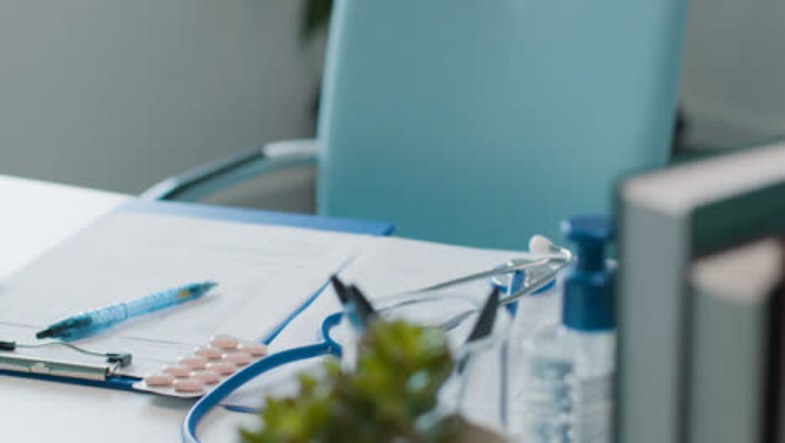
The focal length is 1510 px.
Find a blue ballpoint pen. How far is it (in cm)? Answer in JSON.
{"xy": [121, 312], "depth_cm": 106.0}
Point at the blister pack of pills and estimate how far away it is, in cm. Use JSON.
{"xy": [203, 368], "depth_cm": 98.7}
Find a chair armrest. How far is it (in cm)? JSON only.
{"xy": [233, 170], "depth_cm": 143.8}
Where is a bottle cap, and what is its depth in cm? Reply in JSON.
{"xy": [587, 276], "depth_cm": 80.5}
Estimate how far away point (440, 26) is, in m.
1.450
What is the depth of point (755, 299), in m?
0.679
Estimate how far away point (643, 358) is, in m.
0.714
